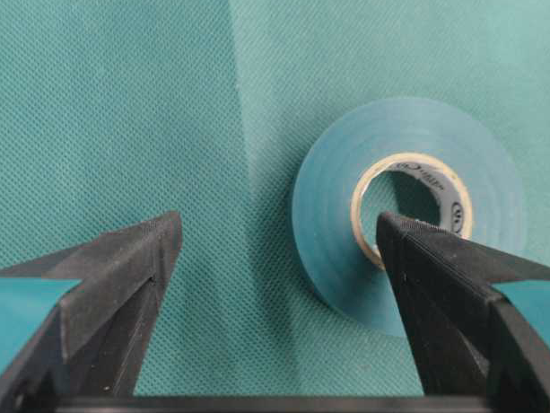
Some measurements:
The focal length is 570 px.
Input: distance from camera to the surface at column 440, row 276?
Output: About 4.4 inches
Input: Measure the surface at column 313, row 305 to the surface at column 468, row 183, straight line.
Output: About 2.4 inches
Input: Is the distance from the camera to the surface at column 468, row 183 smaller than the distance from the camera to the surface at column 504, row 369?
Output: No
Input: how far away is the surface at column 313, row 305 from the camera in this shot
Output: About 7.1 inches
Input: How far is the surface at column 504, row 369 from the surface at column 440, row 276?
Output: About 1.1 inches
